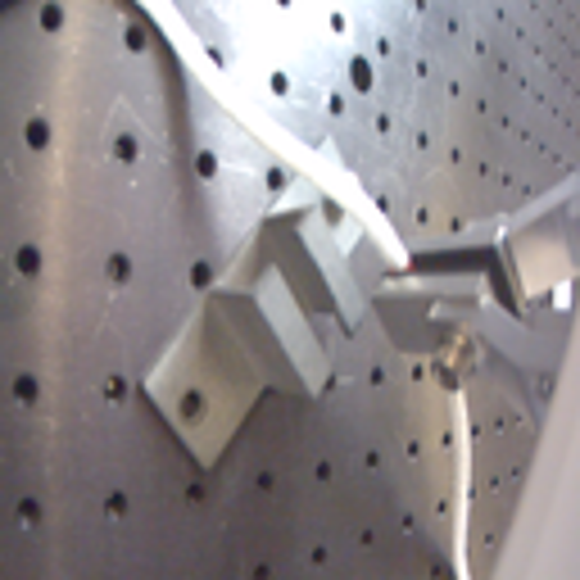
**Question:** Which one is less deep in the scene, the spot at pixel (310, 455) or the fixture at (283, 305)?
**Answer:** the fixture at (283, 305)

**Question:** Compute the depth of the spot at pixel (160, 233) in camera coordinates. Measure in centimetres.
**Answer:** 12.6 centimetres

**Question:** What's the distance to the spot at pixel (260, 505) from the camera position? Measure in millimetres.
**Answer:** 146 millimetres

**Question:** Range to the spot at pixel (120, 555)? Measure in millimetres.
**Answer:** 119 millimetres

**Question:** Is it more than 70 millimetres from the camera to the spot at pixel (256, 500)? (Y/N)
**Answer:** Y

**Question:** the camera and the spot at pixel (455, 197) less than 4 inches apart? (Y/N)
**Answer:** N

